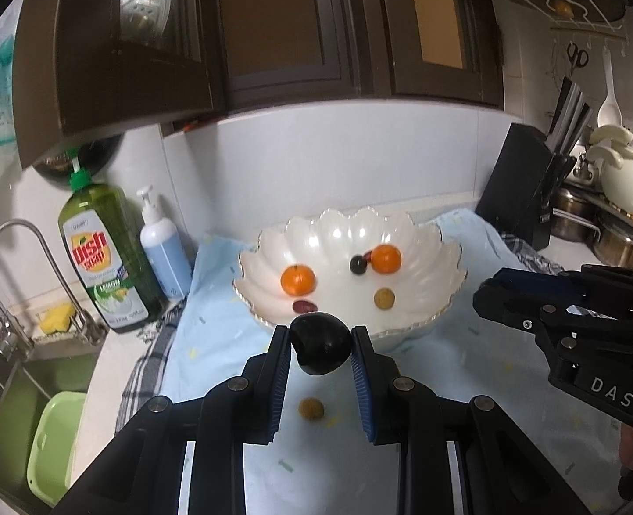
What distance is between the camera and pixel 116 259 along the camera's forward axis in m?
0.288

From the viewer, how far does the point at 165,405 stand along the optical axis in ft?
0.210

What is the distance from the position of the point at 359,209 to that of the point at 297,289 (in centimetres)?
18.3

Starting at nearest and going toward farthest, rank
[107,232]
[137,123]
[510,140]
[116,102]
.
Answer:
[116,102]
[137,123]
[107,232]
[510,140]

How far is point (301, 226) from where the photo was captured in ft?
1.422

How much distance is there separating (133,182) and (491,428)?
0.477m

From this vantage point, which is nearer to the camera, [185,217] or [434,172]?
[185,217]

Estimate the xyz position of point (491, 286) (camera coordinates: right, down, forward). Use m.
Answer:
(0.100, 0.016, 0.130)

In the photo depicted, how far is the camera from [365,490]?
0.150 m

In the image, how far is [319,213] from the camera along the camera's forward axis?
1.518 feet

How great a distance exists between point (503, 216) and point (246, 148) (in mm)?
484

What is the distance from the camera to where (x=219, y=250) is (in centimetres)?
41.6

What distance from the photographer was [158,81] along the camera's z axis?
17.5 centimetres

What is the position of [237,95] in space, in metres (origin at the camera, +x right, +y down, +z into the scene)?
(-0.157, -0.319, 0.447)

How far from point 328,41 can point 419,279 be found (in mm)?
502

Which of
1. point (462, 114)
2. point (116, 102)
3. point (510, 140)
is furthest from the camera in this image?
point (462, 114)

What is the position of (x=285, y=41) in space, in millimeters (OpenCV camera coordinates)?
(-64, -442, 420)

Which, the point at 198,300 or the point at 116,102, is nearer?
the point at 116,102

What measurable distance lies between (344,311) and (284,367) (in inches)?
9.31

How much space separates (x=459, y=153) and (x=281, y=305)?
458mm

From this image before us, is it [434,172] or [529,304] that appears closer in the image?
[529,304]

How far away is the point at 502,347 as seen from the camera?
24.2cm

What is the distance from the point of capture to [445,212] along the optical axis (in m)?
0.511
